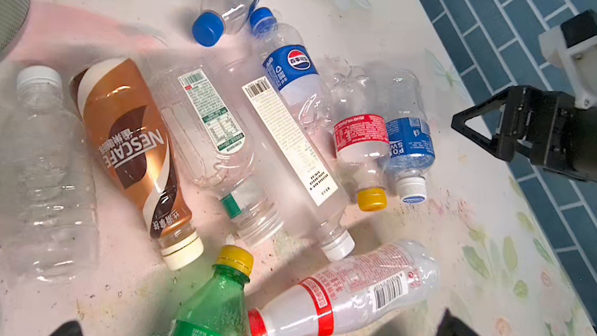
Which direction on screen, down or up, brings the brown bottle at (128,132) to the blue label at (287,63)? up
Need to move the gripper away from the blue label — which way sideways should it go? left
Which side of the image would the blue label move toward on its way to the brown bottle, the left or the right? left
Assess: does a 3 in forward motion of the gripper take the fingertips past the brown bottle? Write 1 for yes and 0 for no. 0
